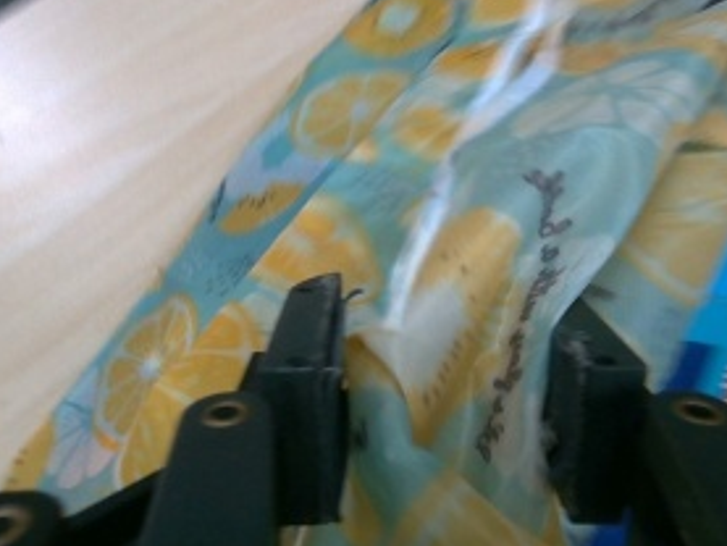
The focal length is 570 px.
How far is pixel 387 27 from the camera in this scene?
0.243 metres

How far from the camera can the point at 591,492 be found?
76mm

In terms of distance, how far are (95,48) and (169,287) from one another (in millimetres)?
143

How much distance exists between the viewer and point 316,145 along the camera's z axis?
0.217 metres

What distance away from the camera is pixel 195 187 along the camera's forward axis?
241 mm

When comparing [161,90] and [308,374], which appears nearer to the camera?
[308,374]

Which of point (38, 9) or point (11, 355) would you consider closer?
point (11, 355)

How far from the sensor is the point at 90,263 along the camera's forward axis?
0.228 m

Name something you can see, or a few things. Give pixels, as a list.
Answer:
- bag (455, 290)

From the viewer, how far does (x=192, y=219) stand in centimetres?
23.4

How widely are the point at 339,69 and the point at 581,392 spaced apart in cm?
19.5

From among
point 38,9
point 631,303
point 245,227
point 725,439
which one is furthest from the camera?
point 38,9

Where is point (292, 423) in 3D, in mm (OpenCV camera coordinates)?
(-9, 20, 75)

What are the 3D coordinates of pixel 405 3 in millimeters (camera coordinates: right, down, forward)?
(18, -117, 248)

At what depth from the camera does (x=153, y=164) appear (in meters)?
0.246

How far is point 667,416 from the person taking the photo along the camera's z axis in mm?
65

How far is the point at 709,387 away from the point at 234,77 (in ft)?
0.740

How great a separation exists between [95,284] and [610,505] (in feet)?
0.670
